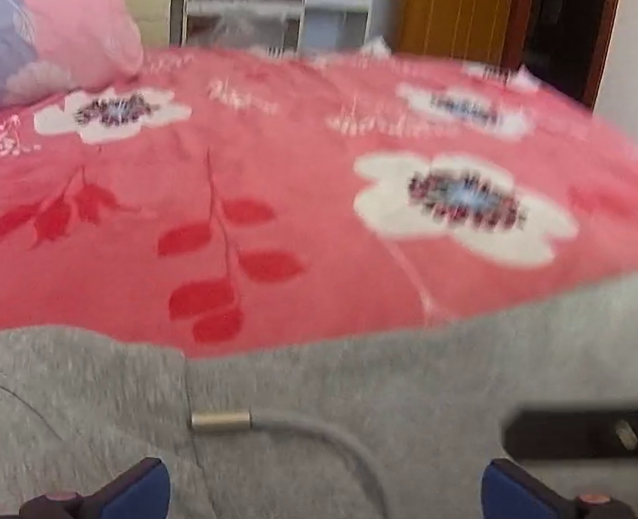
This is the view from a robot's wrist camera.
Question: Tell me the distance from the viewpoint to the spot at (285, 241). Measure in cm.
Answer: 46.3 centimetres.

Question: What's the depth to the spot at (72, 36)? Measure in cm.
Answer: 76.3 centimetres.

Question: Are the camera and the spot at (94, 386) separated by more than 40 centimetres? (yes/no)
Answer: No.

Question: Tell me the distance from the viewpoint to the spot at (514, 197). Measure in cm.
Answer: 59.9 centimetres.

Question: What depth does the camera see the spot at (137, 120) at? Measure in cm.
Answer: 72.6 centimetres.

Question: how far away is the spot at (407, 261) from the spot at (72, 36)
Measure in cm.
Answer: 64.9 centimetres.

